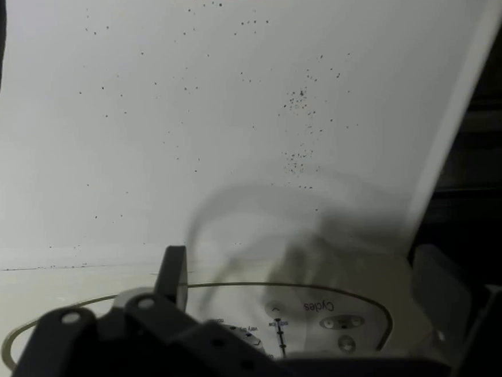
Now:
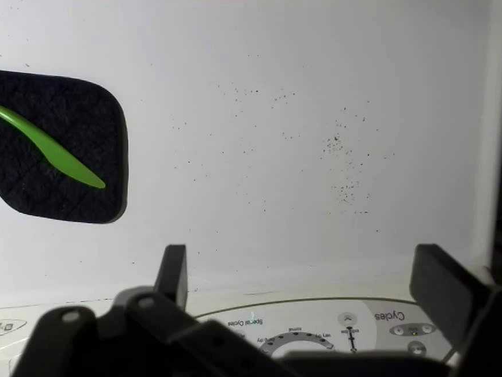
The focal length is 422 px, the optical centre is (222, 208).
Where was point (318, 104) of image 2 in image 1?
[293, 44]
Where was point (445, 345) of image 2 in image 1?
[373, 339]
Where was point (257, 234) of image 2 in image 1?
[179, 200]
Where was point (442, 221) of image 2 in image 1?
[381, 206]
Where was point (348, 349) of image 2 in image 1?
[276, 345]
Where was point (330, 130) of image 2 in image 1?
[298, 81]
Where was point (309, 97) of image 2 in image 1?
[284, 31]
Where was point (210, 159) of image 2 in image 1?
[135, 90]
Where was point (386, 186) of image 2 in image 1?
[339, 160]
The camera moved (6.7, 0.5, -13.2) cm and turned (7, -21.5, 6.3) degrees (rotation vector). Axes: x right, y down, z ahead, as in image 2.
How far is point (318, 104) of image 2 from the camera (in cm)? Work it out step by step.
Match in image 1: (293, 44)
Lens distortion: small
Without the rotation = (293, 44) rotated by (-7, 21.5, -6.3) degrees = (449, 67)
Shift in x = 449 - 318 = 131 px
Pixels from centre = 449 - 222 = 227 px
Depth = (focal length × move right - pixels from centre × move ahead) / shift = (422 × 6.7 - 227 × (-13.2)) / 131 = (2827.4 - (-2996.4)) / 131 = 5823.8 / 131 = 44.5 cm
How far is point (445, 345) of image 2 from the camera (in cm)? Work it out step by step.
Match in image 1: (373, 339)
Lens distortion: small
Without the rotation = (373, 339) rotated by (-7, 21.5, -6.3) degrees = (631, 409)
Shift in x = 631 - 445 = 186 px
Pixels from centre = 631 - 222 = 409 px
Depth = (focal length × move right - pixels from centre × move ahead) / shift = (422 × 6.7 - 409 × (-13.2)) / 186 = (2827.4 - (-5398.8)) / 186 = 8226.2 / 186 = 44.2 cm
